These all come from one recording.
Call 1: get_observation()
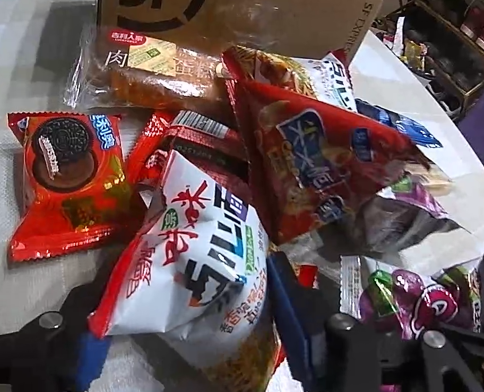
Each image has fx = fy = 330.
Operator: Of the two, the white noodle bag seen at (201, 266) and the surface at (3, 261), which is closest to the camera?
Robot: The nearer one is the white noodle bag seen at (201, 266).
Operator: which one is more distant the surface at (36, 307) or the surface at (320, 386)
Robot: The surface at (36, 307), it's more distant.
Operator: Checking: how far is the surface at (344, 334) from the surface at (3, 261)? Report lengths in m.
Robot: I'd say 0.137 m.
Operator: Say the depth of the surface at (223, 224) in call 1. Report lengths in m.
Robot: About 0.100 m from the camera.
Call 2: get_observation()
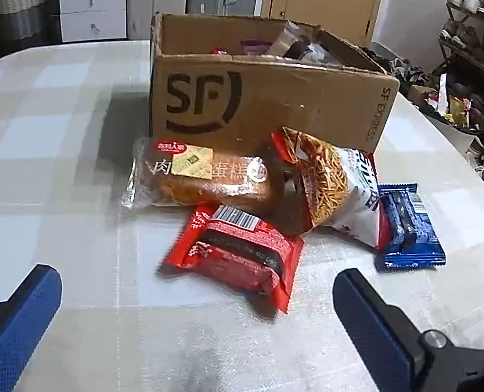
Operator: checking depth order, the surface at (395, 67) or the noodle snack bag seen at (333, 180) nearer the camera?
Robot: Going with the noodle snack bag seen at (333, 180).
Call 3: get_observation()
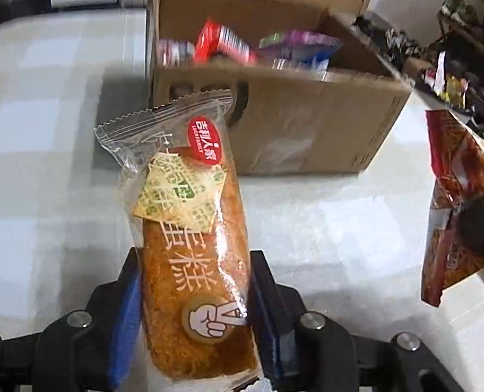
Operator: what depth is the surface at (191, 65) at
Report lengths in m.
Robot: It's roughly 0.166 m from the lens.
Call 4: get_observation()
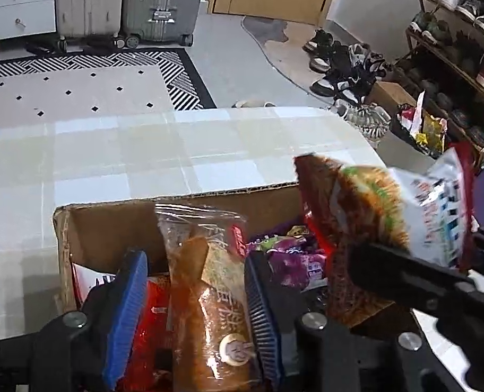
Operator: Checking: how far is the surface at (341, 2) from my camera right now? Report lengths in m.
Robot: 2.420 m, roughly.
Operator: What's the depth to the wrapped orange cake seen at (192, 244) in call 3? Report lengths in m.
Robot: 0.106 m or so.
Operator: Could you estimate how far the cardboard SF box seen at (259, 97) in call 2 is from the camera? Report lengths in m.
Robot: Maybe 0.250 m.
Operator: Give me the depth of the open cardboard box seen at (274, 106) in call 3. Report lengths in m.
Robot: I'd estimate 0.194 m.
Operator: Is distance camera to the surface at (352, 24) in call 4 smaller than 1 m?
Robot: No.
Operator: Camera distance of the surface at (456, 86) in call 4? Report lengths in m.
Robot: The camera is 1.446 m from the surface at (456, 86) in call 4.
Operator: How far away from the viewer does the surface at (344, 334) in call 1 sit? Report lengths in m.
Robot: That's 0.075 m.
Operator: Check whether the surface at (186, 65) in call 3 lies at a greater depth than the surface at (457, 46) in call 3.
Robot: No.
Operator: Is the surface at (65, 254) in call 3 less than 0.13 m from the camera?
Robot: No.
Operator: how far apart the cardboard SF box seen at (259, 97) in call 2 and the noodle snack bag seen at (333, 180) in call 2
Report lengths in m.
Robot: Roughly 0.087 m.
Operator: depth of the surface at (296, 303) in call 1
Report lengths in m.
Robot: I'd estimate 0.091 m.
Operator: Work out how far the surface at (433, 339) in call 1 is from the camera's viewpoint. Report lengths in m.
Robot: Depth: 0.072 m.
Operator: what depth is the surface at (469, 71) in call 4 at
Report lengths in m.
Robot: 1.281 m from the camera.
